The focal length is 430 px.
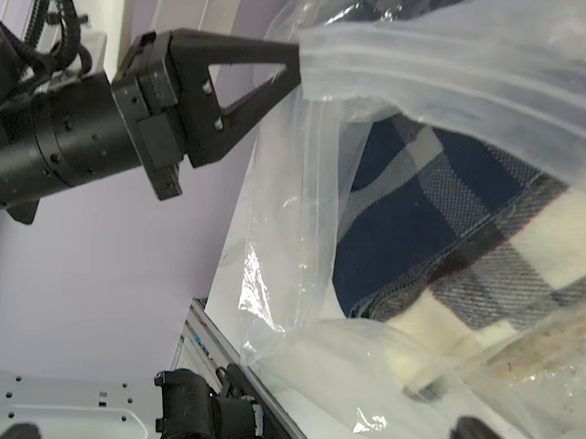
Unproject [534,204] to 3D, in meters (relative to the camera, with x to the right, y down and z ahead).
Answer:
(0.129, -0.008, 0.256)

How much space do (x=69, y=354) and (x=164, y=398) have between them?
1.074 ft

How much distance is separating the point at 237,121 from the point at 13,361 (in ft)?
2.16

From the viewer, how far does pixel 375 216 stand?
33.1cm

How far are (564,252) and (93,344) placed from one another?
723mm

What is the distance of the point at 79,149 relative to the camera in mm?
231

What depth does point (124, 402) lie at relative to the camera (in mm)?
465

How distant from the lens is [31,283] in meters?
0.67

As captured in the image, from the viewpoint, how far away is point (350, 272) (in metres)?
0.34

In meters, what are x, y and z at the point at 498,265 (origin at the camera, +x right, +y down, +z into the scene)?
(0.114, 0.023, 0.265)

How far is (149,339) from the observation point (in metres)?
0.79

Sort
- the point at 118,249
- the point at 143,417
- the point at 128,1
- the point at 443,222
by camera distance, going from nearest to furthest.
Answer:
the point at 128,1, the point at 443,222, the point at 143,417, the point at 118,249

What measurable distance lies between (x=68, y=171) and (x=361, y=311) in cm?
22.3

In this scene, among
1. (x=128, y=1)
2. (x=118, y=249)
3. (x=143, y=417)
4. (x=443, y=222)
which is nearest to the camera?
(x=128, y=1)

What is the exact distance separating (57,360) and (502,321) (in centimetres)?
71.2

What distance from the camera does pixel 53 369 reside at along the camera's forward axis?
710mm

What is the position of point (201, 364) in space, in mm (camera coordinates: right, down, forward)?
(-162, 231, 736)

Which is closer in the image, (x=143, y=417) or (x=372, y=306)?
(x=372, y=306)

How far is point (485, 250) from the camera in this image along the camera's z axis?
27.1 centimetres

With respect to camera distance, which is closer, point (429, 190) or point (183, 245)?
point (429, 190)

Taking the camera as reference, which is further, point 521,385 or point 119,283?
point 119,283

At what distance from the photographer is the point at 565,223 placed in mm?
245

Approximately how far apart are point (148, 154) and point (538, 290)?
0.22 metres
